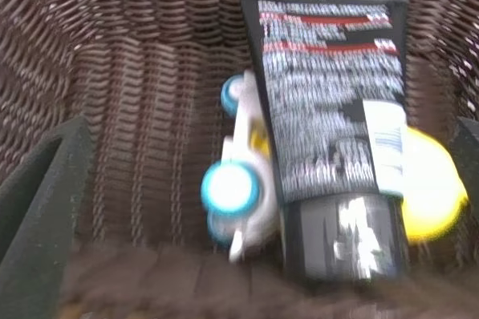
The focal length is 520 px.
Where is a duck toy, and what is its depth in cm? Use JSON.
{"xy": [245, 192], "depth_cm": 22.1}
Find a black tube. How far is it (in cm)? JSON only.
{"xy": [333, 120], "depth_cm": 20.5}
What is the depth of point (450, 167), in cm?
23.7
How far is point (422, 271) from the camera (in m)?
0.26
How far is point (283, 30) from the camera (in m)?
0.23
